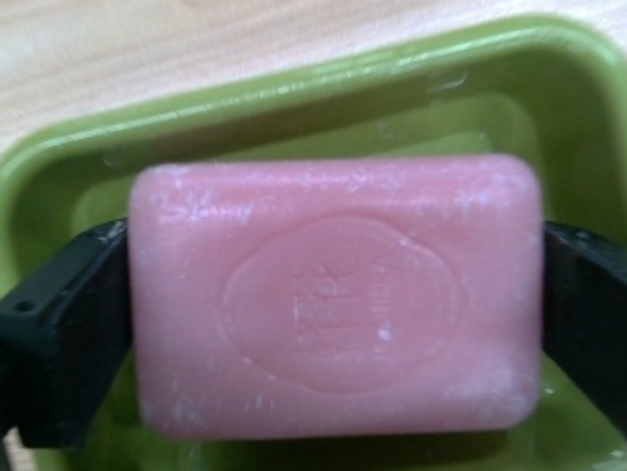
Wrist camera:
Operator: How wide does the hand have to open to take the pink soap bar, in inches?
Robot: Close to 1.8 inches.
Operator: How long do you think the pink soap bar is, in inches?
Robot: It comes to about 2.7 inches.
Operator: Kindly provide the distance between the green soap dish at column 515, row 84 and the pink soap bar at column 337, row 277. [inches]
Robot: approx 2.3 inches
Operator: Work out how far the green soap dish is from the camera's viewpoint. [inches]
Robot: 3.6 inches from the camera.
